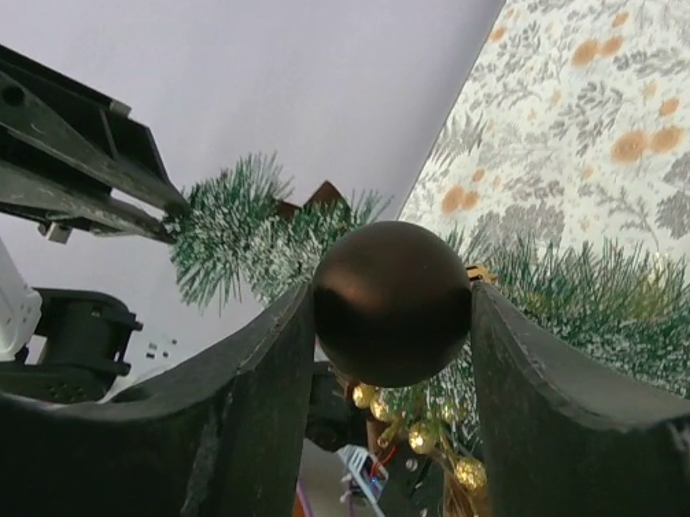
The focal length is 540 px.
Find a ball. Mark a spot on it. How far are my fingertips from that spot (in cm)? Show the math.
Where the fingertips would meet: at (390, 296), depth ~ 14.9 cm
Ball: at (388, 285), depth ~ 13.5 cm
Ahead = object depth - fingertip depth = 13.5 - 14.9 = -1.4 cm
Right of the fingertips ~ 0.0 cm
Down from the fingertips ~ -0.5 cm
Total distance = sqrt(ahead**2 + right**2 + down**2) = sqrt((-1.4)**2 + 0.0**2 + (-0.5)**2) = 1.5 cm
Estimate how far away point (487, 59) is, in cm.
87.5
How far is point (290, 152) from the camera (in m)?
0.88
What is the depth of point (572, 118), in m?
0.66
